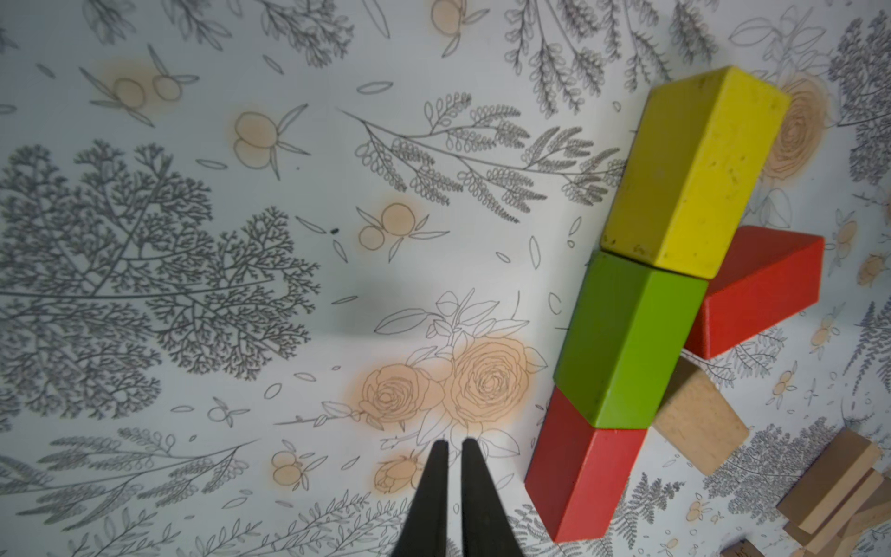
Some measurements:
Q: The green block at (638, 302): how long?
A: 2.4 in
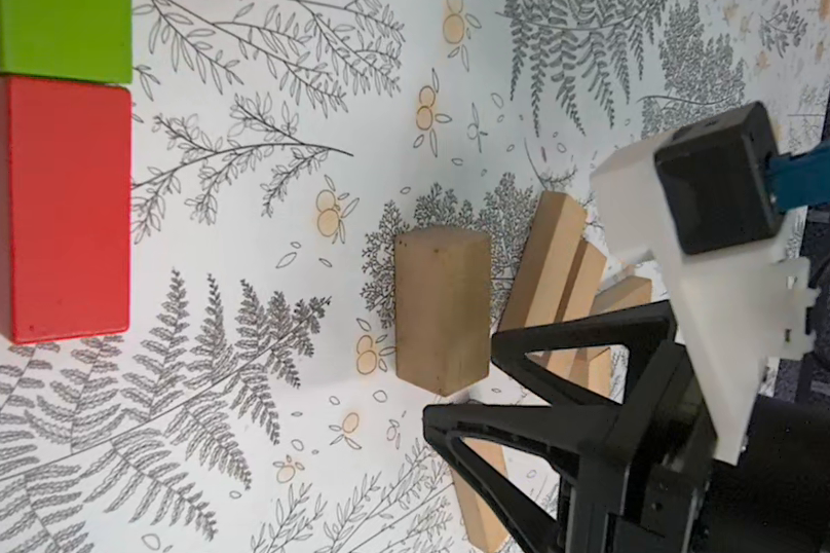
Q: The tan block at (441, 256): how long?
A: 2.5 in
